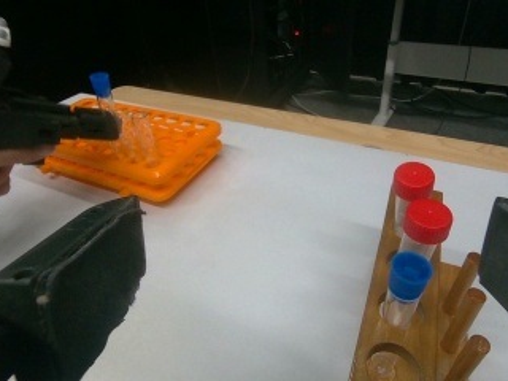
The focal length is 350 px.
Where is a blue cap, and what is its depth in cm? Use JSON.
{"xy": [410, 265], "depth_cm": 14.8}
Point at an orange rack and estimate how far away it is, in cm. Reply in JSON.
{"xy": [146, 164], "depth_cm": 35.8}
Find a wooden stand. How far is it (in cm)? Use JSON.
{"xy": [435, 357], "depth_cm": 15.4}
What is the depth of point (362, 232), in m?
0.331
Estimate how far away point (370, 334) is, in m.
0.162
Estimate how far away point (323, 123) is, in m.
0.550
